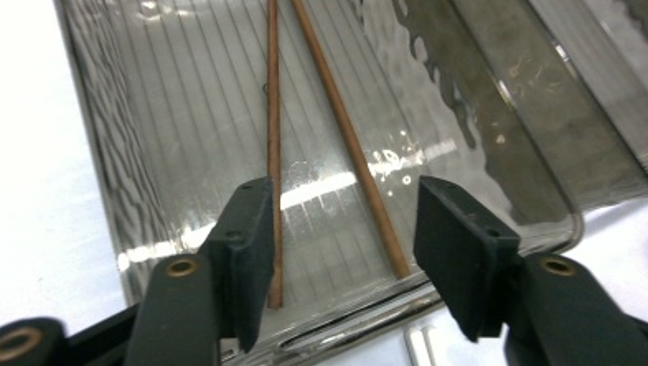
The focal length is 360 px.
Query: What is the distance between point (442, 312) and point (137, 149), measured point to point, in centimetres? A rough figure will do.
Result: approx 18 centimetres
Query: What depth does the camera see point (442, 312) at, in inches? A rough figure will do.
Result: The depth is 8 inches.
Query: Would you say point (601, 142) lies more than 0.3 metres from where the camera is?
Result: no
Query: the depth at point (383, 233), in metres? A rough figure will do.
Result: Point (383, 233) sits about 0.20 metres away.
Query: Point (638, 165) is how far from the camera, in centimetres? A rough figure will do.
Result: 14 centimetres, roughly.
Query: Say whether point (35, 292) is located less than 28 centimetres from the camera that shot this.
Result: yes
